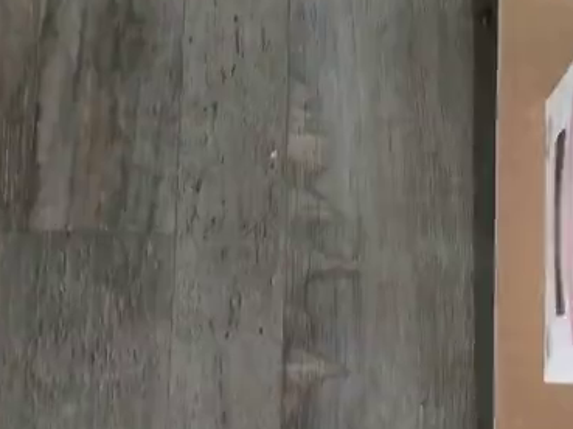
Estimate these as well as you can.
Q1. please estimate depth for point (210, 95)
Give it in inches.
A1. 18.8 in.

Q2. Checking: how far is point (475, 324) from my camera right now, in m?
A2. 0.452 m.

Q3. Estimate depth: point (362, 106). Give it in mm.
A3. 473 mm.

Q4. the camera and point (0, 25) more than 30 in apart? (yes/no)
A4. No.

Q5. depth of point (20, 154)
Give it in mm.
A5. 476 mm.

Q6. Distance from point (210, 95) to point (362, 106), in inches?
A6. 3.0 in.

